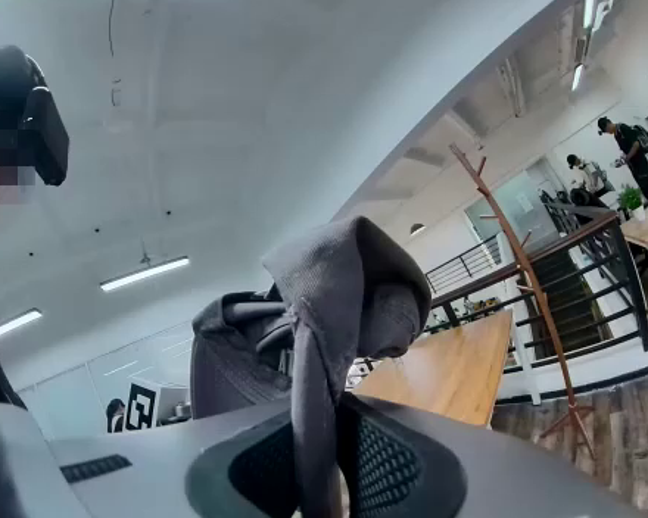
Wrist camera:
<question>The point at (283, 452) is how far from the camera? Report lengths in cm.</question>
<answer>6.3 centimetres</answer>
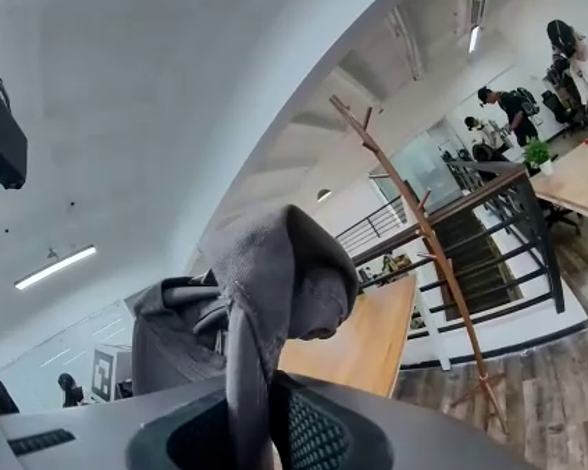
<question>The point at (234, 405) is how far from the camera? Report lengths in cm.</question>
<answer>6.3 centimetres</answer>
